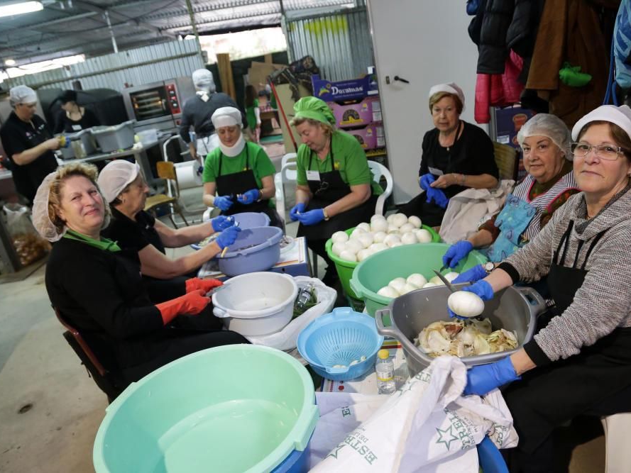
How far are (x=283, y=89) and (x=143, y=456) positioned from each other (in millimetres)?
5794

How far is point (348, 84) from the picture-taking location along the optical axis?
454 cm

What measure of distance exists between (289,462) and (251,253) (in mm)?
1290

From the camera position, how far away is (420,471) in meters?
0.91

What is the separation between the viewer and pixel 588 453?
65.0 inches

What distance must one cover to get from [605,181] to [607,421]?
76cm

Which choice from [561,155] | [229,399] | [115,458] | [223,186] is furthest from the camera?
[223,186]

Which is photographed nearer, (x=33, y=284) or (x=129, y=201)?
(x=129, y=201)

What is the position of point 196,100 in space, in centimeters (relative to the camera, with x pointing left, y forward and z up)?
(161, 552, 185)

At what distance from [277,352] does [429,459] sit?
0.46 m

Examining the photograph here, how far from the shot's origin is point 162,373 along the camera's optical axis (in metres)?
1.13

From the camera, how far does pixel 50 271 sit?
5.08ft

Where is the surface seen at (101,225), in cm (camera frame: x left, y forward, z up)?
(89, 170, 5)

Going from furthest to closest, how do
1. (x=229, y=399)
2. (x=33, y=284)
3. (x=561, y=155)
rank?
(x=33, y=284)
(x=561, y=155)
(x=229, y=399)

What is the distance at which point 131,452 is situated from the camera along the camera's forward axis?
1031mm

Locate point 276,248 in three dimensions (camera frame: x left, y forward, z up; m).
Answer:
(0.20, 2.13, -0.06)

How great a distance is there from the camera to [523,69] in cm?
231

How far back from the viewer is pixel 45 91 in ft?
25.6

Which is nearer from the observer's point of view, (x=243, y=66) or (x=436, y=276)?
(x=436, y=276)

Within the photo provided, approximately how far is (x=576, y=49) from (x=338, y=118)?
299cm

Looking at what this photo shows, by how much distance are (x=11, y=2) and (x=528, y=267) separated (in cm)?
676

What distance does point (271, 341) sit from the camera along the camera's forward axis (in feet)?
5.45

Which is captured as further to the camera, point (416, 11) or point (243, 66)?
point (243, 66)
